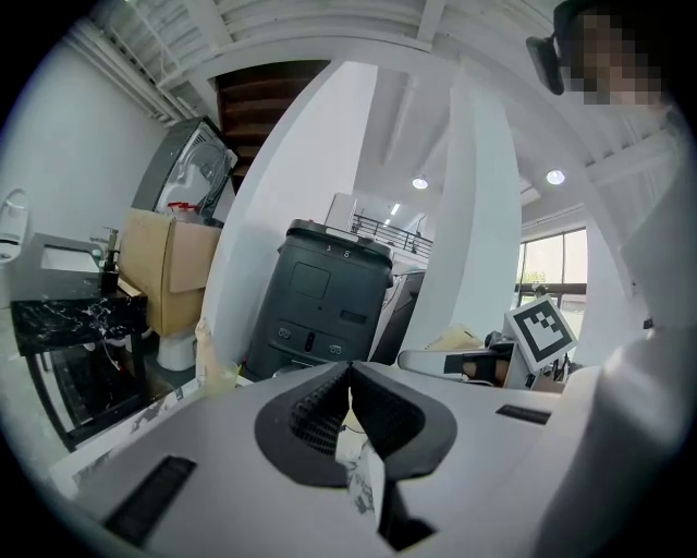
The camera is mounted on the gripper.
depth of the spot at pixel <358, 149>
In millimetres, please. 2401 millimetres
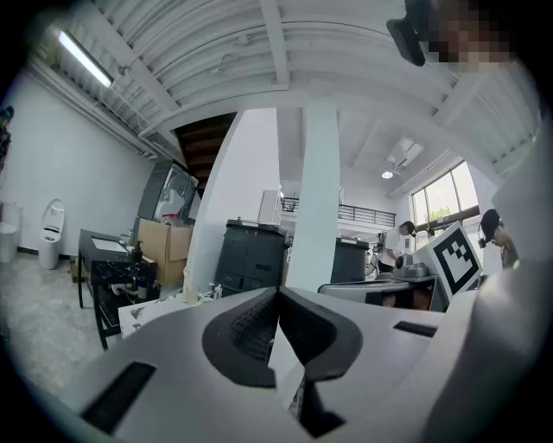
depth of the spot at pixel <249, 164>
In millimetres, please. 1713 millimetres
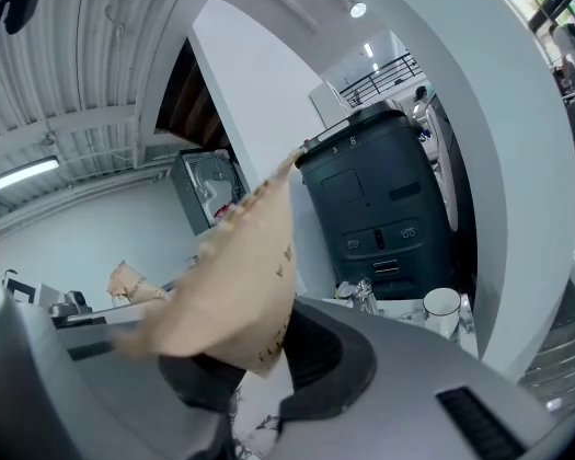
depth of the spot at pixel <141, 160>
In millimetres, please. 1873 millimetres
